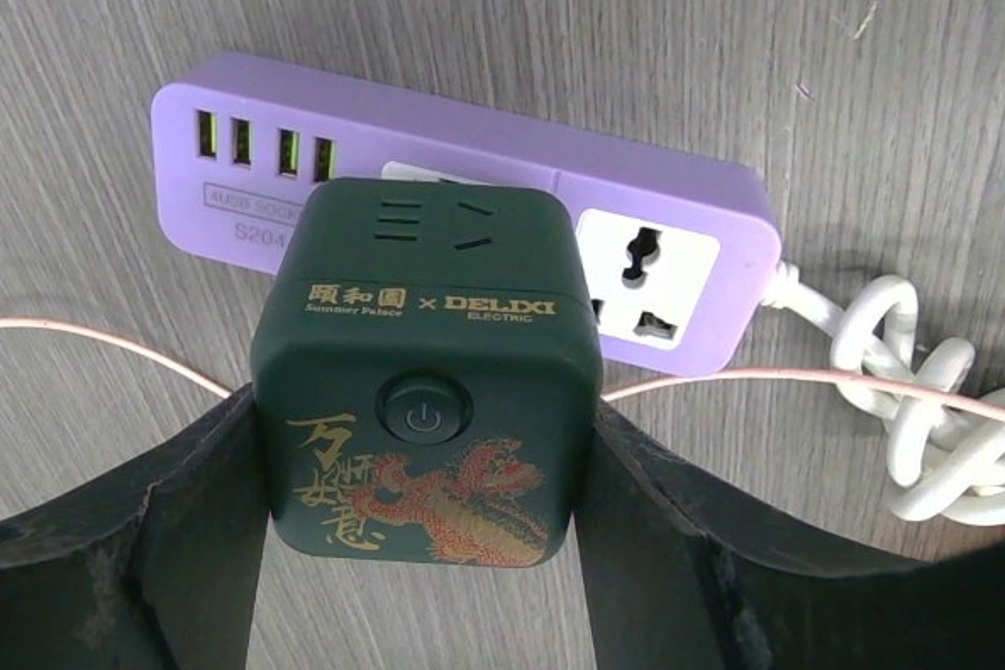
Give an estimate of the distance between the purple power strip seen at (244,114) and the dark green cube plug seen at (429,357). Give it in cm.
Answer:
About 9.8 cm.
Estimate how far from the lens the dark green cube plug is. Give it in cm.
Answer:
11.2 cm from the camera.
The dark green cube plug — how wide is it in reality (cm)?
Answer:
Looks like 5.5 cm.
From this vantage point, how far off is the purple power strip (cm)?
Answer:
Close to 17.8 cm.
